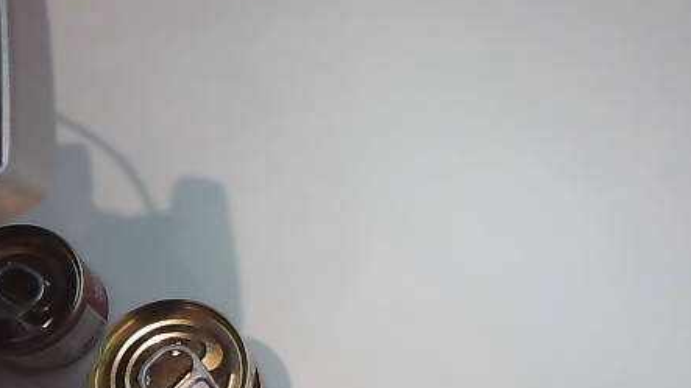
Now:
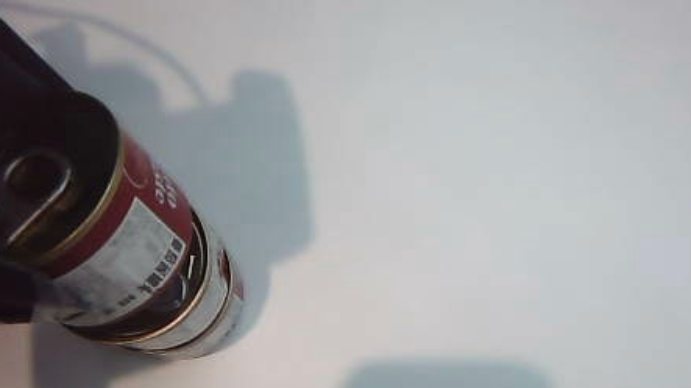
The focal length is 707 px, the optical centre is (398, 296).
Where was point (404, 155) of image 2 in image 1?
[422, 277]
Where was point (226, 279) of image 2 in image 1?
out of view
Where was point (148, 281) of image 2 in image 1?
moved
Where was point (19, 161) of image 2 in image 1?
moved
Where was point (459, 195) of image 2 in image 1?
[471, 316]
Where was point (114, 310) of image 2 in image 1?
moved
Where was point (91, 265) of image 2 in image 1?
moved
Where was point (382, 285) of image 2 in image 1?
out of view
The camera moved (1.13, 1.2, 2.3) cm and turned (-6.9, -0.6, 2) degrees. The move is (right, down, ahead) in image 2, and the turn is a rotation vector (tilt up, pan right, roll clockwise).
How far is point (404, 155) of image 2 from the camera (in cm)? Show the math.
Same point in image 1: (422, 277)
Lens distortion: small
Corrected for the turn = (422, 277) rotated by (6.9, 0.6, -2) degrees = (428, 190)
Shift in y = 190 − 155 = 35 px
Pixels from centre = 190 − 296 = -106 px
Depth = (focal length × move down − pixels from centre × move ahead) ÷ shift = (707 × 1.2 − (-106) × 2.3) ÷ 35 = (848.4 − (-243.8)) ÷ 35 = 1092.2 ÷ 35 = 31.2 cm
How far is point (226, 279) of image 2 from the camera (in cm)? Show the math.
Same point in image 1: out of view, so can't triangulate
Depth ≈ 26.6 cm
